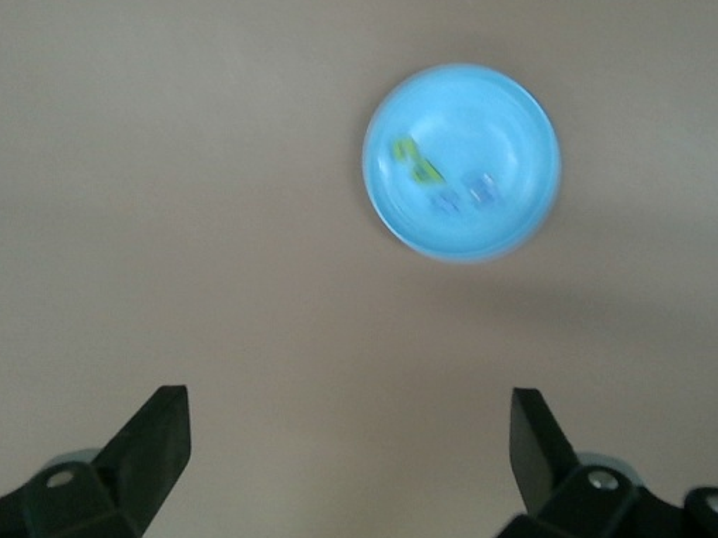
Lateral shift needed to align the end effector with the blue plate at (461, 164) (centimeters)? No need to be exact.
right: 9 centimeters
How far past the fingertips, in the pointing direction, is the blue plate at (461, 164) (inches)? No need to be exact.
about 17 inches
